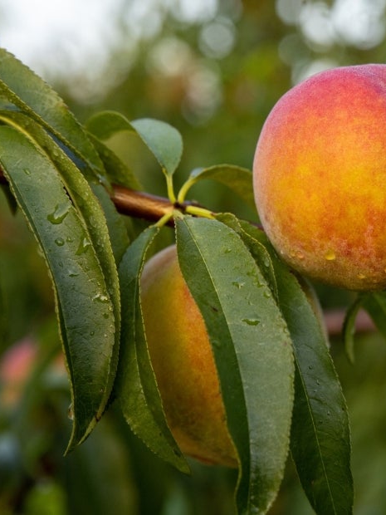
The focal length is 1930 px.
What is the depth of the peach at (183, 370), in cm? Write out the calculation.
Edges: (161, 250), (214, 465)
Physical size ≈ 6.6 cm
Apparent size = √((214 − 161)² + (465 − 250)²) = 221 px
Distance = focal length × physical size ÷ apparent size = 1930 × 6.6 ÷ 221 = 57.6 cm
